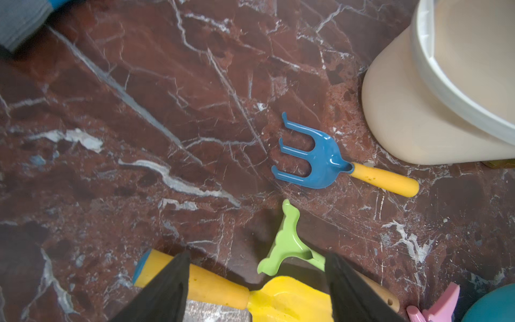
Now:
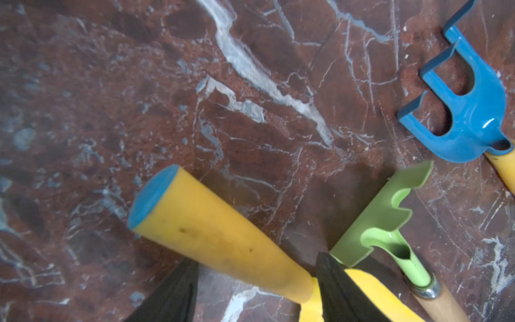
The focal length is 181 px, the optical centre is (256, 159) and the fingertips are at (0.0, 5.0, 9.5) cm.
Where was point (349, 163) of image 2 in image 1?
[255, 212]
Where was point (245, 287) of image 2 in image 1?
[211, 311]
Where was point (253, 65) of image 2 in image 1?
[184, 184]
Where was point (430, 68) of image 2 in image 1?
[283, 145]
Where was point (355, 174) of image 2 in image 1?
[262, 216]
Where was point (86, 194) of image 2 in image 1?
[110, 279]
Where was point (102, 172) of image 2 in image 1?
[117, 265]
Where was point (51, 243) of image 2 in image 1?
[95, 314]
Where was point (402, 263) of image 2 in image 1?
[311, 262]
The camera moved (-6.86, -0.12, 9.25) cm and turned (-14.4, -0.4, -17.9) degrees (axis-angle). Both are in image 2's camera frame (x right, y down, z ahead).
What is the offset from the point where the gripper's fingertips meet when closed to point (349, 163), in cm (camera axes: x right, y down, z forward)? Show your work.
Match in image 1: (255, 212)
Lens distortion: small
Corrected for the turn = (255, 212) rotated by (14.4, 0.4, 17.9) degrees = (248, 163)
Disparity in x = 248 - 349 = -101 px
Pixels from centre = 248 - 256 = -8 px
Depth = (focal length * move right - pixels from centre * move ahead) / disparity = (181 * (-6.86) - (-8) * 9.25) / (-101) = (-1241.66 - (-74)) / (-101) = -1167.66 / (-101) = 11.6 cm
Right of the camera = (x - centre x) * depth / focal length = (349 - 256) * 11.6 / 181 = 6.0 cm
Down from the camera = (y - centre y) * depth / focal length = (163 - 159) * 11.6 / 181 = 0.3 cm
Offset = (right, down, depth) - fingertips = (6.0, 0.3, 11.6) - (0.0, 5.0, 9.5) = (6.0, -4.7, 2.1) cm
If I closed now, would that point be between the fingertips? no
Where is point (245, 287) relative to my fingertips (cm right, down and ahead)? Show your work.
Match in image 1: (211, 311)
Lens distortion: small
Corrected for the turn = (211, 311) rotated by (14.4, 0.4, 17.9) degrees = (187, 229)
Disparity in x = 187 - 245 = -58 px
Pixels from centre = 187 - 256 = -69 px
Depth = (focal length * move right - pixels from centre * move ahead) / disparity = (181 * (-6.86) - (-69) * 9.25) / (-58) = (-1241.66 - (-638.25)) / (-58) = -603.41 / (-58) = 10.4 cm
Right of the camera: about -0.6 cm
Down from the camera: about 6.9 cm
Offset = (right, down, depth) - fingertips = (-0.6, 6.9, 10.4) - (0.0, 5.0, 9.5) = (-0.6, 1.9, 0.9) cm
If I closed now, would that point be between the fingertips? no
